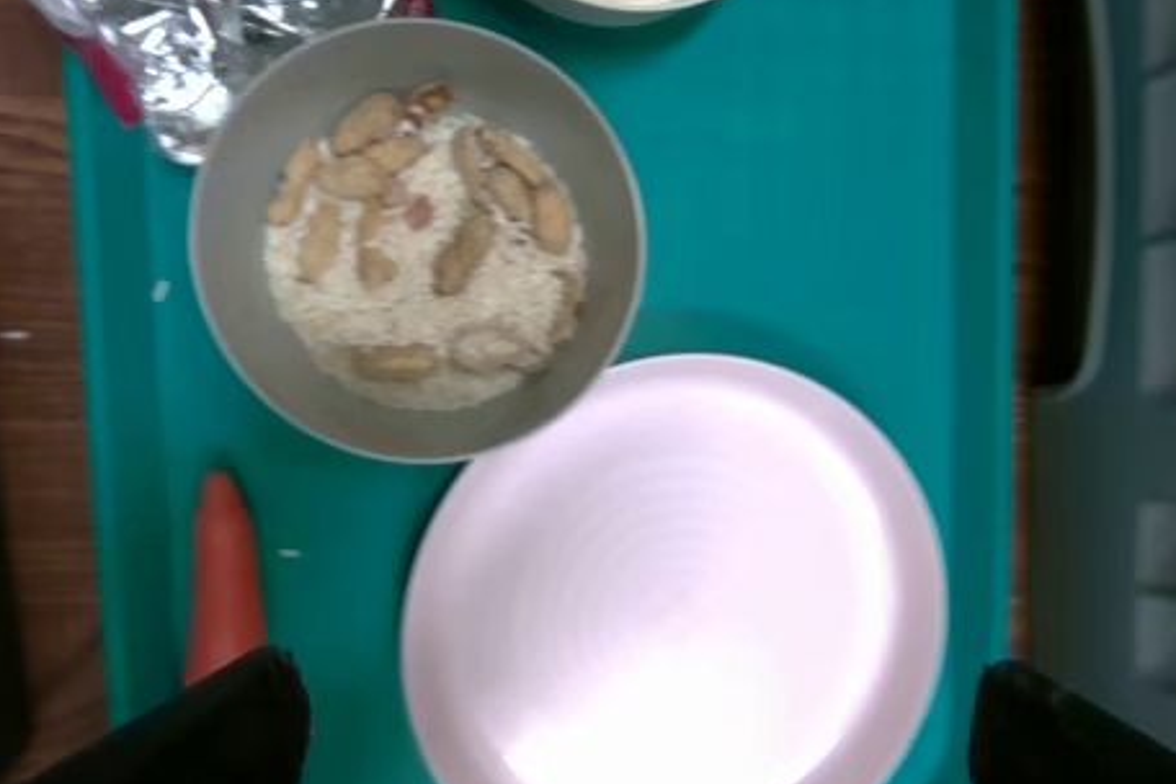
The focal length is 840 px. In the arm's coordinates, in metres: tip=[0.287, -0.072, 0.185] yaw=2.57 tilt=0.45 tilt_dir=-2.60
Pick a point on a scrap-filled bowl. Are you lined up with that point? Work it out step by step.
Scrap-filled bowl: at (377, 58)
Spot straight below the gripper: (522, 471)
Error right in the picture ~ -0.041 m
Error up in the picture ~ 0.120 m
Picture right, in the arm's axes = (cos(yaw), sin(yaw)) = (cos(2.57), sin(2.57)) = (-0.841, 0.541)
Picture up, in the arm's axes = (-sin(yaw), cos(yaw)) = (-0.541, -0.841)
Move = error right * picture right + error up * picture up = -0.041 * (-0.841, 0.541) + 0.120 * (-0.541, -0.841) = (-0.030, -0.123) m
Goal = tip + move = (0.287, -0.072) + (-0.030, -0.123) = (0.257, -0.195) m
Length of the move = sqrt((-0.030)**2 + (-0.123)**2) = 0.127 m
Lined up (within 0.02 m)? 0.127 >= 0.02, so no
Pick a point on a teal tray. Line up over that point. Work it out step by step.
Teal tray: at (808, 101)
Spot straight below the gripper: (522, 471)
Error right in the picture ~ 0.100 m
Error up in the picture ~ 0.127 m
Picture right, in the arm's axes = (cos(yaw), sin(yaw)) = (cos(2.57), sin(2.57)) = (-0.841, 0.541)
Picture up, in the arm's axes = (-sin(yaw), cos(yaw)) = (-0.541, -0.841)
Move = error right * picture right + error up * picture up = 0.100 * (-0.841, 0.541) + 0.127 * (-0.541, -0.841) = (-0.153, -0.053) m
Goal = tip + move = (0.287, -0.072) + (-0.153, -0.053) = (0.134, -0.125) m
Length of the move = sqrt((-0.153)**2 + (-0.053)**2) = 0.162 m
Lined up already (within 0.02 m)? 0.162 >= 0.02, so no
